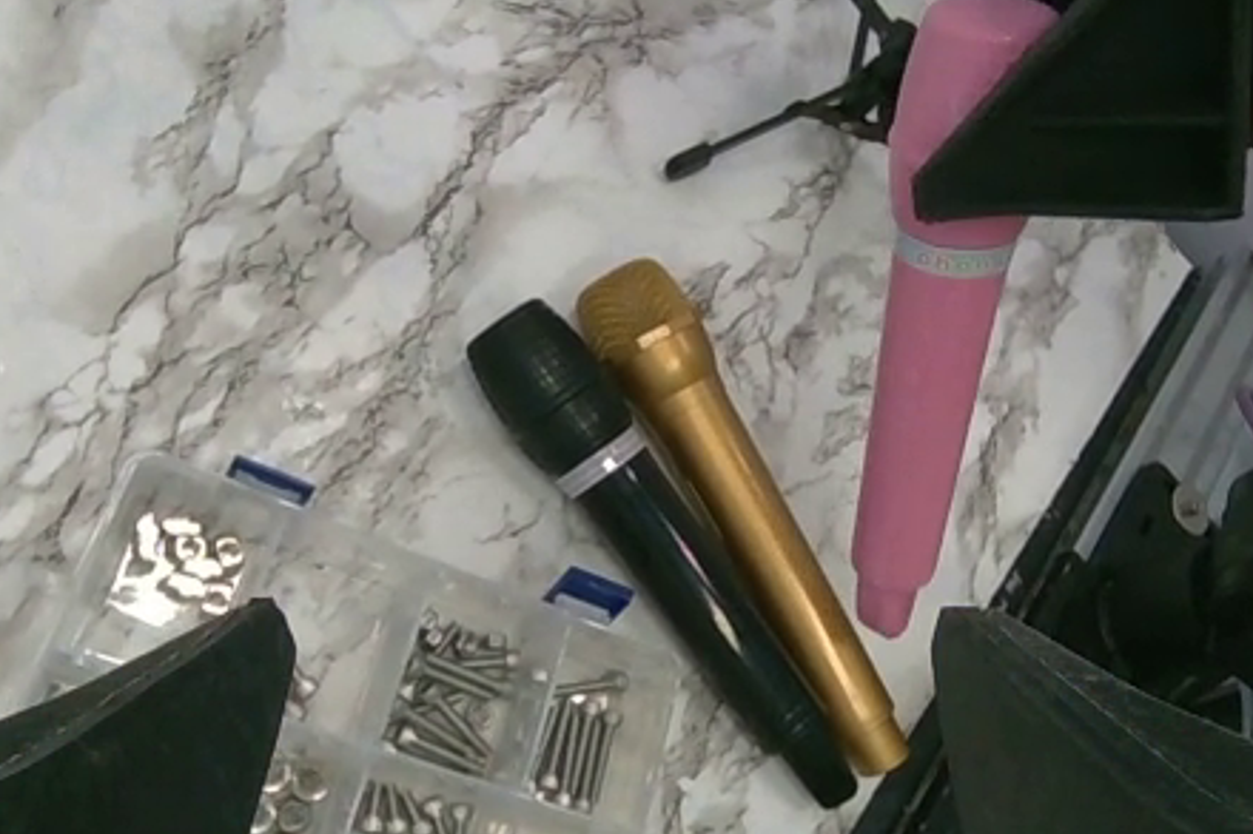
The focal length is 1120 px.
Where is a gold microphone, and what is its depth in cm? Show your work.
Position in the image: (636, 314)
Edge pixels: (608, 273), (907, 748)
Span in pixels = sqrt((907 - 608)^2 + (748 - 273)^2) = 561 px
Actual span ≈ 23.1 cm
Distance from the camera = focal length * actual span / span in pixels = 1120 * 23.1 / 561 = 46.1 cm
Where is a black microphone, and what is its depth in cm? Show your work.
Position in the image: (548, 385)
Edge pixels: (499, 320), (843, 802)
Span in pixels = sqrt((843 - 499)^2 + (802 - 320)^2) = 592 px
Actual span ≈ 23.4 cm
Distance from the camera = focal length * actual span / span in pixels = 1120 * 23.4 / 592 = 44.3 cm
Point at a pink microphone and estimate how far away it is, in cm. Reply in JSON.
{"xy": [972, 35], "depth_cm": 28.5}
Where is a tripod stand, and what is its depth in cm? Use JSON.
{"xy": [864, 106], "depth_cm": 53.6}
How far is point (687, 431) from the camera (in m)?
0.45
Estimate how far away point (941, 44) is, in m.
0.29
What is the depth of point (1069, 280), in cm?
64.1
